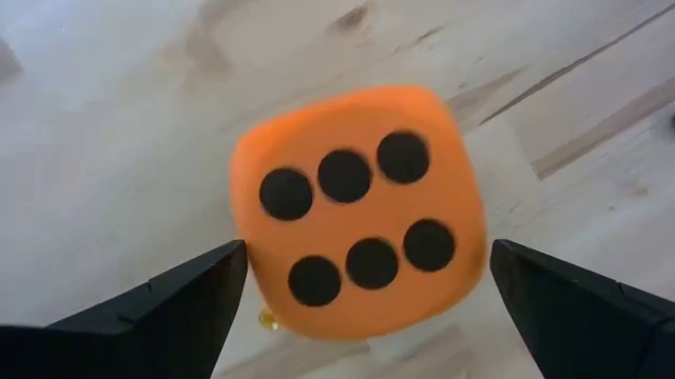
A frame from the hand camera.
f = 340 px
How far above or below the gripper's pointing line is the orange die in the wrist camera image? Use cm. Up 1.4 cm.
